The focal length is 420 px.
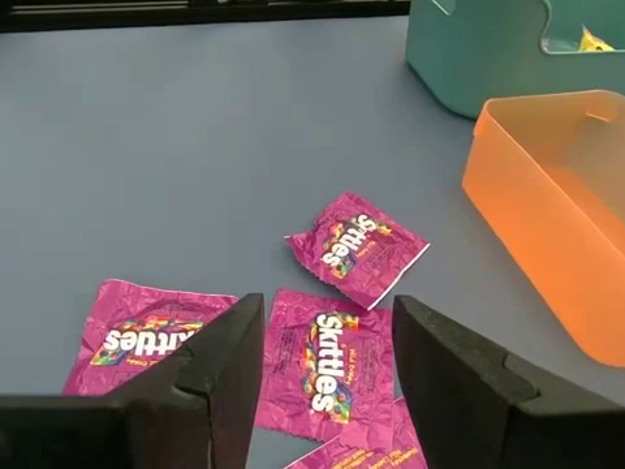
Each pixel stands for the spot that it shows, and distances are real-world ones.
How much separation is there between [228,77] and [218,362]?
15.27 inches

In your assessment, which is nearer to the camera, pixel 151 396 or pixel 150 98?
pixel 151 396

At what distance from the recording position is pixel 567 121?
1.102ft

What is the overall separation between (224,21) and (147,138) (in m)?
0.22

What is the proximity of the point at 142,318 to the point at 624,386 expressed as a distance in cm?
27.2

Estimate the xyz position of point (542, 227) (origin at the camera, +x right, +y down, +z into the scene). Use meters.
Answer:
(0.140, -0.004, 0.263)

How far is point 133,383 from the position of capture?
0.06m

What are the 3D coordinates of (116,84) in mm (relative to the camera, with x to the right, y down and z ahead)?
(-181, -139, 381)

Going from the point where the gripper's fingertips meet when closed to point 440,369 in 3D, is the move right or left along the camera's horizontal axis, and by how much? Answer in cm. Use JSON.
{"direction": "right", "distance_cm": 1.8}

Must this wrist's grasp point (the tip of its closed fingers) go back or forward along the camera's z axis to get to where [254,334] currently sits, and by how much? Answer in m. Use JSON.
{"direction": "back", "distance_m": 0.025}

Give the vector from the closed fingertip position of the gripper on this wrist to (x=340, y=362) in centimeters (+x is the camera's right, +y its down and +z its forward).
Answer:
(0.9, 5.0, 11.8)

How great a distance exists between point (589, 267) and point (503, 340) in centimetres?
6.1

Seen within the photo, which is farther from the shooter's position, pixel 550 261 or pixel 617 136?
pixel 617 136

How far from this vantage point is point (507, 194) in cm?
28.9

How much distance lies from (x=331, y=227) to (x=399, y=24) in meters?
0.36

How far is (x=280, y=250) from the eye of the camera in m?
0.28

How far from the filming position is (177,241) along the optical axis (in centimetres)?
27.3

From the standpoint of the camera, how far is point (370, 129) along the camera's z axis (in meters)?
0.38

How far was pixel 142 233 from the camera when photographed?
0.898ft

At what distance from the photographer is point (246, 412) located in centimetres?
8.2

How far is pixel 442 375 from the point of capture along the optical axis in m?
0.08

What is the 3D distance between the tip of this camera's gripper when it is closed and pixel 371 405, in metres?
0.13

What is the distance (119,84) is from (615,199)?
43.0cm

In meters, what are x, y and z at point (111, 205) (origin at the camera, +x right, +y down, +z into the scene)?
(-0.140, -0.020, 0.286)

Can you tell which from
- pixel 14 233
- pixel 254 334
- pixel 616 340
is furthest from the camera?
pixel 14 233

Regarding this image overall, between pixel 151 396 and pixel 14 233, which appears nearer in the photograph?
pixel 151 396

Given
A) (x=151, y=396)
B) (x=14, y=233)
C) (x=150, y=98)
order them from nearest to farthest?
(x=151, y=396), (x=14, y=233), (x=150, y=98)
